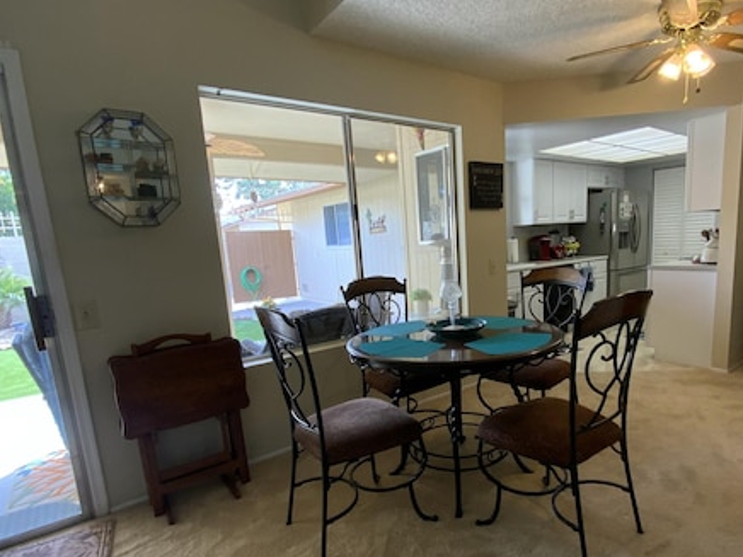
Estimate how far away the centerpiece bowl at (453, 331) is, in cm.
230.0
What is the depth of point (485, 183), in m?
3.75
